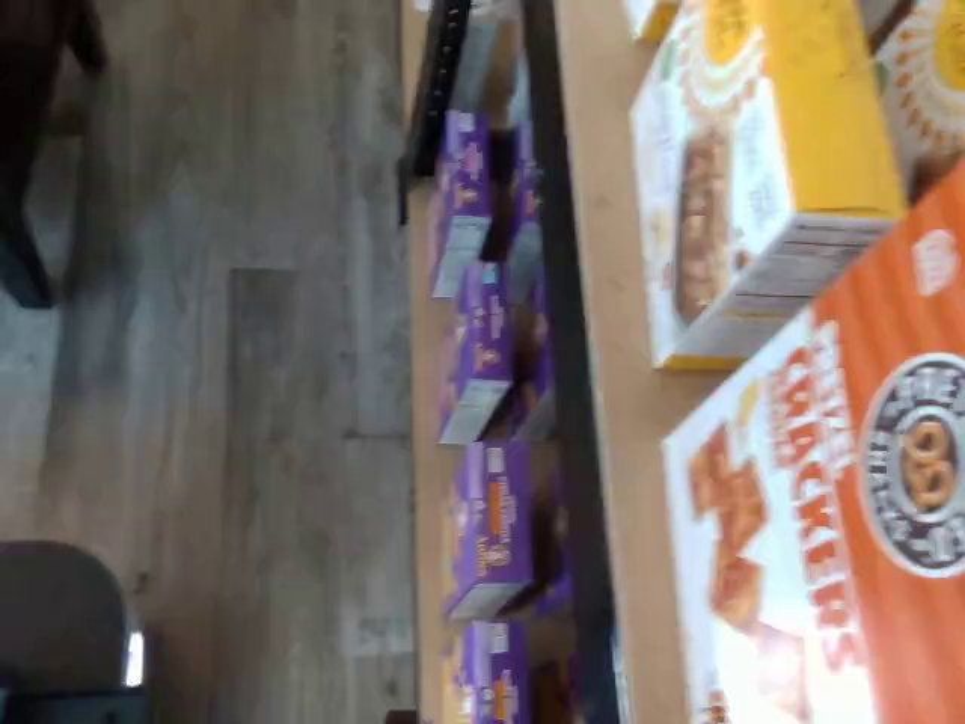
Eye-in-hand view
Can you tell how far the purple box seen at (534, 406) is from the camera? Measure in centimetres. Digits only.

100.9

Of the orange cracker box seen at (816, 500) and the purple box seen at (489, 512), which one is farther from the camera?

purple box

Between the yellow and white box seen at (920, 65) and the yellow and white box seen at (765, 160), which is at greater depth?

yellow and white box seen at (920, 65)

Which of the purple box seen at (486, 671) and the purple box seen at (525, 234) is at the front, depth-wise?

purple box seen at (486, 671)

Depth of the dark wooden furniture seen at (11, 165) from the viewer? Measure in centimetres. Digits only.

102.7

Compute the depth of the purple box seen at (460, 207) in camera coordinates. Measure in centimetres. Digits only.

98.6

